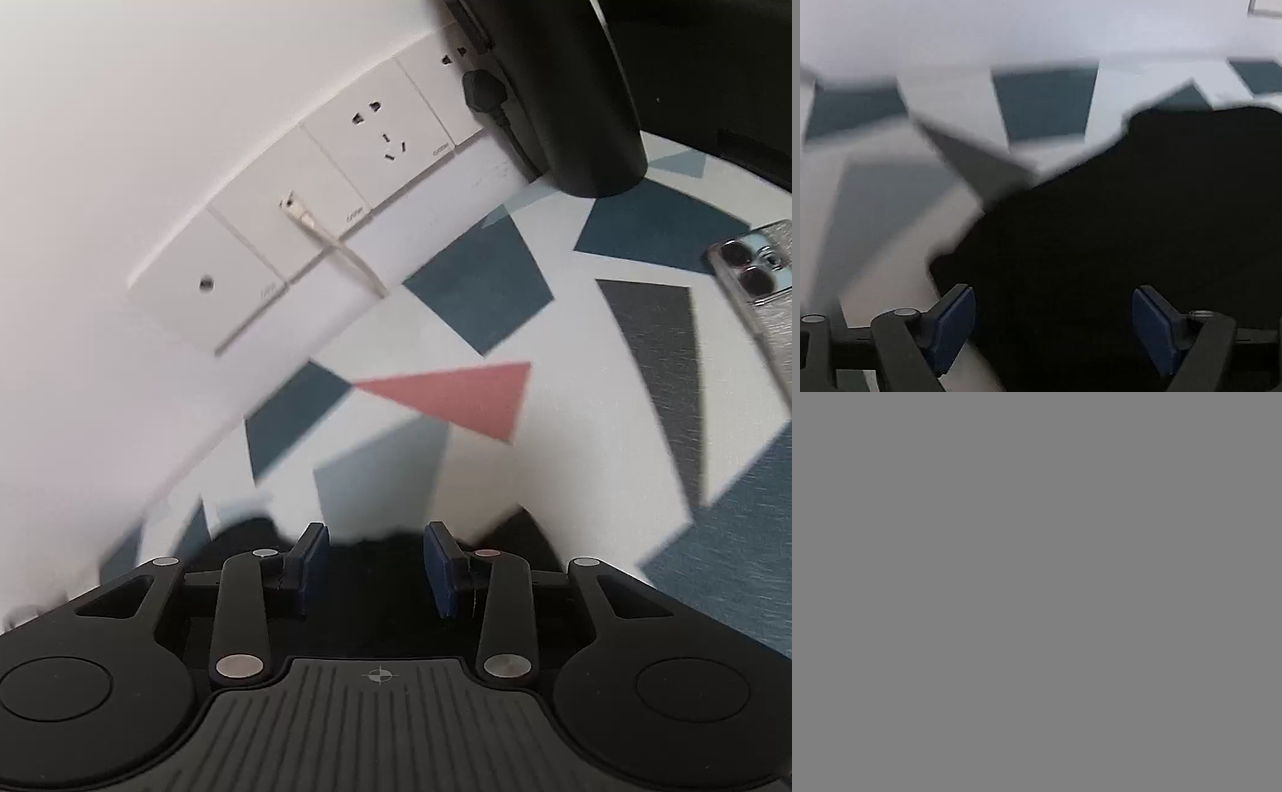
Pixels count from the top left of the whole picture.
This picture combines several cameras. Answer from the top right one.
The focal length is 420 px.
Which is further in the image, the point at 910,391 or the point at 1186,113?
the point at 1186,113

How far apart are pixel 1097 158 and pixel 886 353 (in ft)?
0.824

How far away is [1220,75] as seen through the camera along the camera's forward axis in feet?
1.351

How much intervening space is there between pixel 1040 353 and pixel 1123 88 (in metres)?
0.264

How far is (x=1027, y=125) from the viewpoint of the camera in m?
0.349

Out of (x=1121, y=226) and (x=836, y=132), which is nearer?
(x=1121, y=226)

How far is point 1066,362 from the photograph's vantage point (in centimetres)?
21.1

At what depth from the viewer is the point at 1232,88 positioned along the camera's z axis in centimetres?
39.8

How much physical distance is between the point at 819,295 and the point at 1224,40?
1.527 feet

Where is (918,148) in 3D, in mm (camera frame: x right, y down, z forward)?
(-99, -38, 332)

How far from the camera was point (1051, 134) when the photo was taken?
1.121 feet

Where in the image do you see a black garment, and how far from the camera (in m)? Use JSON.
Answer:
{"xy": [1210, 238], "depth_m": 0.263}

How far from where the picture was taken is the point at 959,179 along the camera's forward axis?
0.310 metres

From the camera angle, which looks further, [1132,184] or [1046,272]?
[1132,184]

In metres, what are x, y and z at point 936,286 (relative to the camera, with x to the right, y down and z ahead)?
(-0.064, 0.055, 0.251)

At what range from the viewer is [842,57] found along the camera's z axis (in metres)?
0.363

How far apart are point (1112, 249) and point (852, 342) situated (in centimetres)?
19.1

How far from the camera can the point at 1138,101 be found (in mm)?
375
